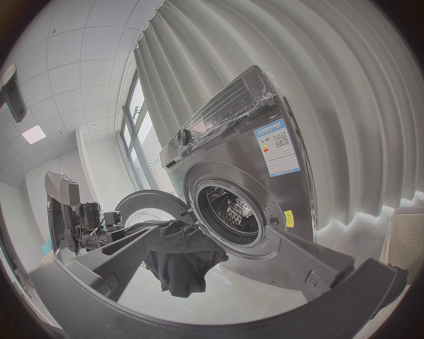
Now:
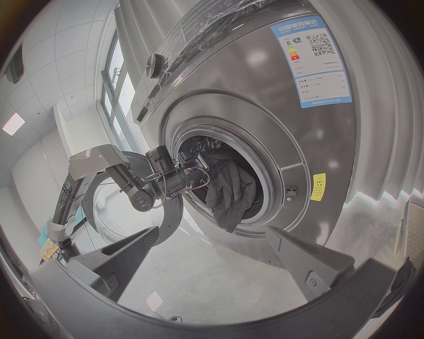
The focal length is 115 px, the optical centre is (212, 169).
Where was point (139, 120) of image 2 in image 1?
[167, 166]
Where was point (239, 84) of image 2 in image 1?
[237, 162]
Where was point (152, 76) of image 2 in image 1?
[183, 145]
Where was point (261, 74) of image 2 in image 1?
[248, 158]
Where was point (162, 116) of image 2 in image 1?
[188, 170]
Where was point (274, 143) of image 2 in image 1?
[259, 193]
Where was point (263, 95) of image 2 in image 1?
[250, 169]
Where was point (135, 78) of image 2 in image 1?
[156, 121]
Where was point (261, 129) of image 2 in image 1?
[251, 186]
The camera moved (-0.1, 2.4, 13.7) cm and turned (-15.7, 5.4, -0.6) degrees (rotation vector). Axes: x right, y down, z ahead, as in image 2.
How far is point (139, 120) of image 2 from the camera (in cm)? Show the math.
Same point in image 1: (167, 166)
Lens distortion: too large to triangulate
Depth ~ 36.4 cm
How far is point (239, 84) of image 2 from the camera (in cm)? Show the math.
Same point in image 1: (237, 162)
Lens distortion: too large to triangulate
Depth ~ 13.5 cm
